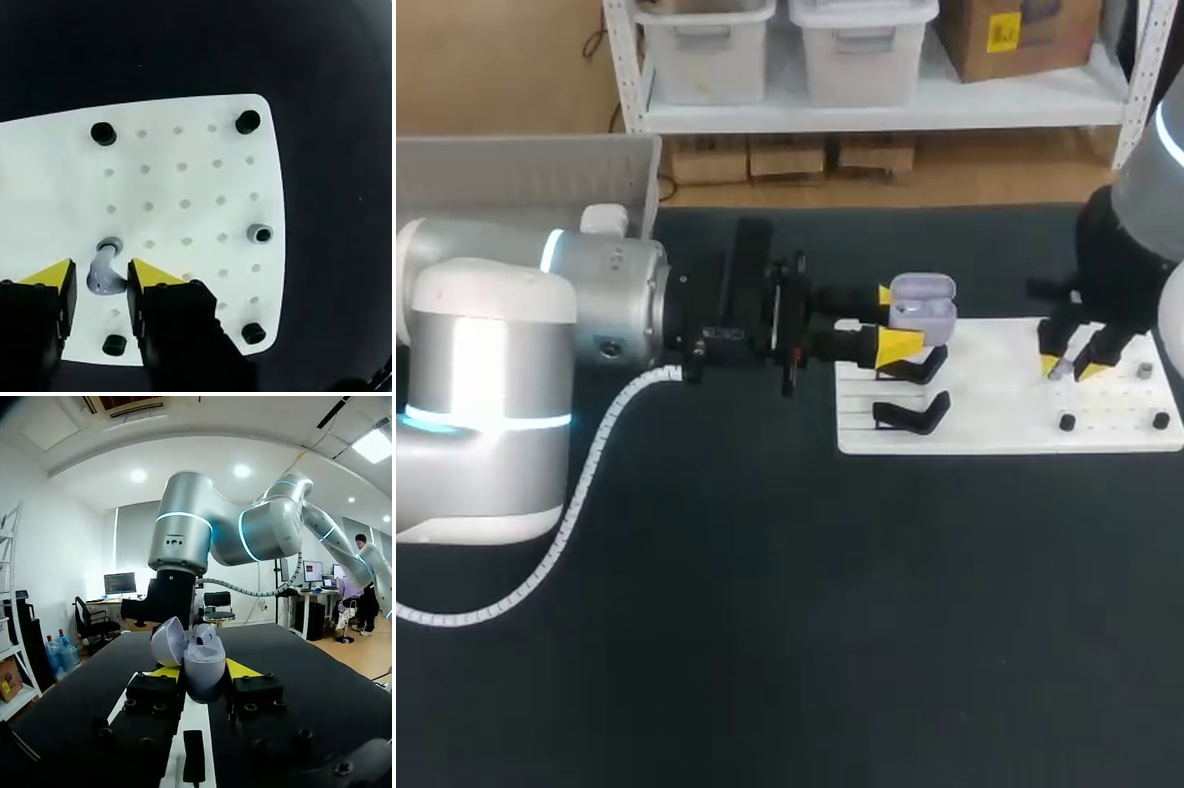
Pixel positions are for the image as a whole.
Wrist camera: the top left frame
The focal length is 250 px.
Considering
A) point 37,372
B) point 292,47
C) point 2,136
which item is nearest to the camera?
point 37,372

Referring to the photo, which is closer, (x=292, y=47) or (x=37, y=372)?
(x=37, y=372)

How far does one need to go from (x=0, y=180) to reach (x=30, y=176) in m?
0.022

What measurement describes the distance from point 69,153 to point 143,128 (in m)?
0.044

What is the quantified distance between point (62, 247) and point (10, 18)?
192mm

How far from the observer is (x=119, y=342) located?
0.391 feet

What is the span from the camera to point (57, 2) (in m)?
0.131

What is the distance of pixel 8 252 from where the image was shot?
0.117m

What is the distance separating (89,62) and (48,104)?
3.9cm

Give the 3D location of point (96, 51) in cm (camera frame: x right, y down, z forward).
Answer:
(-5.8, -9.4, 13.4)

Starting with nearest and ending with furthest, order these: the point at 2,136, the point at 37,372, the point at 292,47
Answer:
the point at 37,372, the point at 2,136, the point at 292,47

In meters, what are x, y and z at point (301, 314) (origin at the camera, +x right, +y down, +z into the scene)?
(0.078, 0.079, 0.148)

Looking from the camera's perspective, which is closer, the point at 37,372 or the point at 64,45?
the point at 37,372

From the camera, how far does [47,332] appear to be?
0.186 ft

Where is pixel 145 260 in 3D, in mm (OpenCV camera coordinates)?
(-25, 35, 130)

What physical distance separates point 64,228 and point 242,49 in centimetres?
16.0

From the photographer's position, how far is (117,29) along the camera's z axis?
0.447 ft

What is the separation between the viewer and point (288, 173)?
148 mm

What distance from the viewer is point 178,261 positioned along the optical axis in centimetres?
13.3

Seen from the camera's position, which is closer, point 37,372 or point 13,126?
point 37,372

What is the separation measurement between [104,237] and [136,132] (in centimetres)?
5.9

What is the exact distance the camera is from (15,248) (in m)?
0.118

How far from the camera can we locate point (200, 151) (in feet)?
0.447
